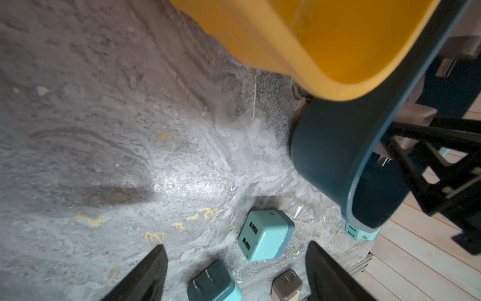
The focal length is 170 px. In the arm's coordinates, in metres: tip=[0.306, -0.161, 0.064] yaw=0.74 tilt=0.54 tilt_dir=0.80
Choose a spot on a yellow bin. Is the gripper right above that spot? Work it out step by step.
Yellow bin: pixel (338, 44)
Going straight down, the gripper lands at: (204, 198)
Error right in the picture ≈ 0.068 m
Error up in the picture ≈ 0.097 m
Picture right, in the arm's axes = (cos(yaw), sin(yaw)) = (cos(0.74), sin(0.74)) = (0.738, 0.674)
Picture up, in the arm's axes = (-sin(yaw), cos(yaw)) = (-0.674, 0.738)
Move = error right × picture right + error up × picture up = 0.068 × (0.738, 0.674) + 0.097 × (-0.674, 0.738) = (-0.015, 0.117) m
Goal = tip + move = (0.306, -0.161) + (-0.015, 0.117) = (0.291, -0.044) m
Distance to move = √((-0.015)² + 0.117²) = 0.118 m
Lined up (within 0.02 m)? 0.118 ≥ 0.02, so no
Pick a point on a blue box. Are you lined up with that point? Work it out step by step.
Blue box: pixel (268, 229)
Going straight down, the gripper lands at: (204, 198)
Error right in the picture ≈ 0.048 m
Error up in the picture ≈ -0.035 m
Picture right, in the arm's axes = (cos(yaw), sin(yaw)) = (cos(0.74), sin(0.74)) = (0.738, 0.674)
Picture up, in the arm's axes = (-sin(yaw), cos(yaw)) = (-0.674, 0.738)
Move = error right × picture right + error up × picture up = 0.048 × (0.738, 0.674) + (-0.035) × (-0.674, 0.738) = (0.059, 0.007) m
Goal = tip + move = (0.306, -0.161) + (0.059, 0.007) = (0.365, -0.154) m
Distance to move = √(0.059² + 0.007²) = 0.059 m
Lined up (within 0.02 m)? 0.059 ≥ 0.02, so no
